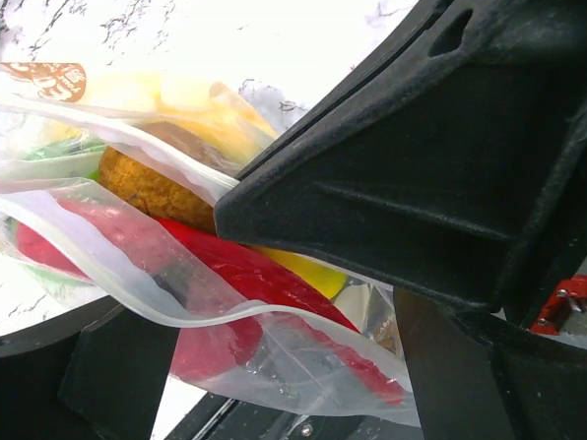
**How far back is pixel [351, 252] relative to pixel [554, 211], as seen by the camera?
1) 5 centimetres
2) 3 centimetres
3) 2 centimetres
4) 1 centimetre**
2

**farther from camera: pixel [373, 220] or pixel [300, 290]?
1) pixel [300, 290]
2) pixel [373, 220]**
1

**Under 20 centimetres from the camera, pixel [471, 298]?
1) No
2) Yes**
2

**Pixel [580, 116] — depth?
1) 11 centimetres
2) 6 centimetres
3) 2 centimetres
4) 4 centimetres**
2

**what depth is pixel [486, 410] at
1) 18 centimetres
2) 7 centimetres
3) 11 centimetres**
2

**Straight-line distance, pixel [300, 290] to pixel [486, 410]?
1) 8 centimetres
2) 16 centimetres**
1

